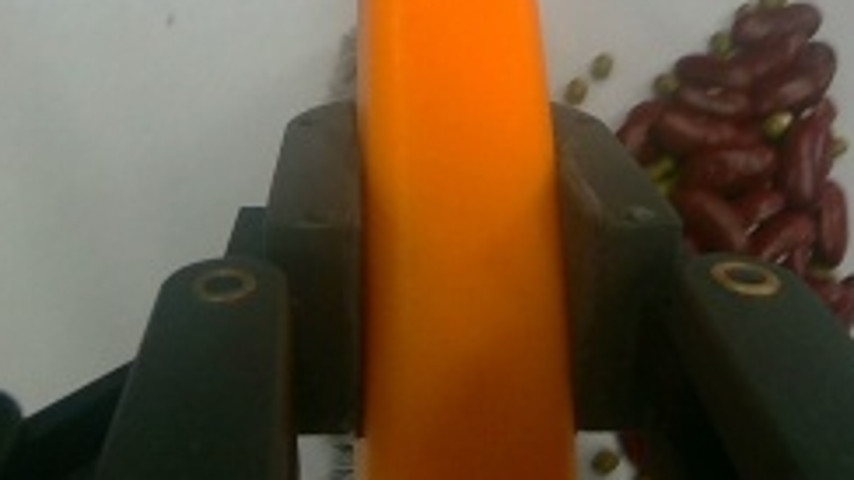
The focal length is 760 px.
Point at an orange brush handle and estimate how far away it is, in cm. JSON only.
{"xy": [470, 429], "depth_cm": 7.8}
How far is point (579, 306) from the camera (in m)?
0.081
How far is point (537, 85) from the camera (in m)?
0.091
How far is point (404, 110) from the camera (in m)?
0.087
